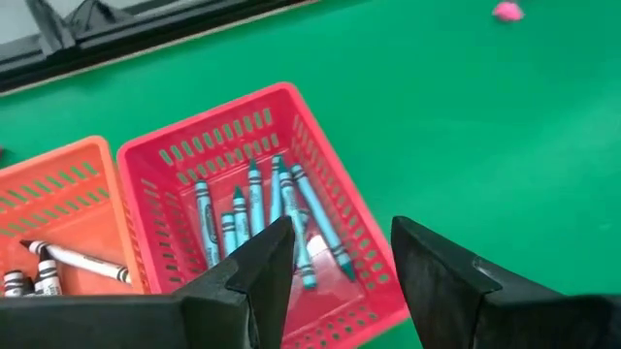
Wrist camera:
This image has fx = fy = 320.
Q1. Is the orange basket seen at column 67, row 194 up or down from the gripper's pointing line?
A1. Go down.

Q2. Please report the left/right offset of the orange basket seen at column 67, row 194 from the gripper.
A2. About 6.6 inches left, I think.

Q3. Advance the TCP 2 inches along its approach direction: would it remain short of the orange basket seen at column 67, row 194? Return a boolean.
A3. True

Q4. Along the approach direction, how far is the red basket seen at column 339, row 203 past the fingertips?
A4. About 3.1 inches, forward only.

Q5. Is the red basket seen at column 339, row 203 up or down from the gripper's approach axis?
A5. The gripper should go down.

